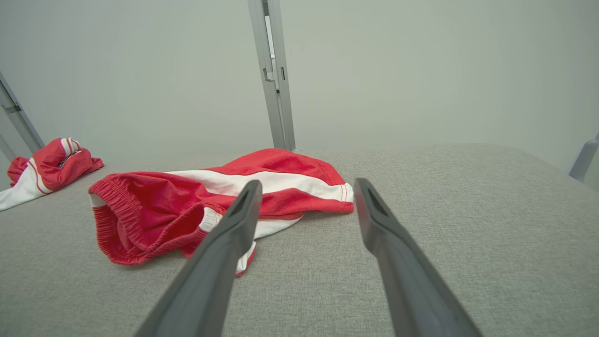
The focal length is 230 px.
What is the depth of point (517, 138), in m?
0.695
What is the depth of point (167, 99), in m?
0.758
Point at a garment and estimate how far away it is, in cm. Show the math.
Position in the image: (159, 209)
Opposite edges: (96, 224), (347, 183)
Size in pixels = sqrt((347 - 96)**2 + (224 - 183)**2) = 254 px
Actual size ~ 28.8 cm
Distance = focal length * actual size / size in pixels = 230 * 28.8 / 254 = 26.1 cm
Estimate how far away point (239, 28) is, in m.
0.638
